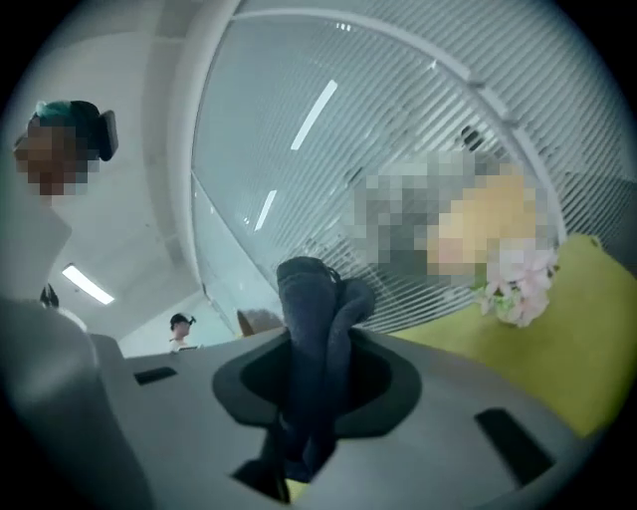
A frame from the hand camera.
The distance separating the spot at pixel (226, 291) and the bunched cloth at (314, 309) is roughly 1.787 metres.
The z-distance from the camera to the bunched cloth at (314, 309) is 0.089 metres.
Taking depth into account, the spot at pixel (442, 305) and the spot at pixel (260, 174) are 0.787 metres apart.
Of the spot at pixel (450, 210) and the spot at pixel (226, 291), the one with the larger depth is the spot at pixel (226, 291).
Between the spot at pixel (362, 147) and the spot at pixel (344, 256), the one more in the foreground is the spot at pixel (362, 147).
